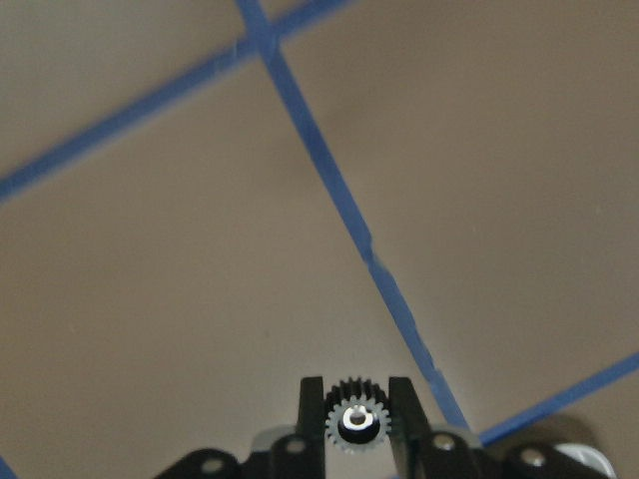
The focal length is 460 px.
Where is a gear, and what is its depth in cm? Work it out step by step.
Position in the image: (357, 421)
Edges: (357, 379), (357, 451)
Span in the image = 451 - 379 = 72 px
True span ≈ 2.3 cm
Distance = focal length · true span / span in the image = 460 · 2.3 / 72 = 14.7 cm
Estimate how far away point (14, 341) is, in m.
0.249
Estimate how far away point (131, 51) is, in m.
0.218
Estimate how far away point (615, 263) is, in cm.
25.1
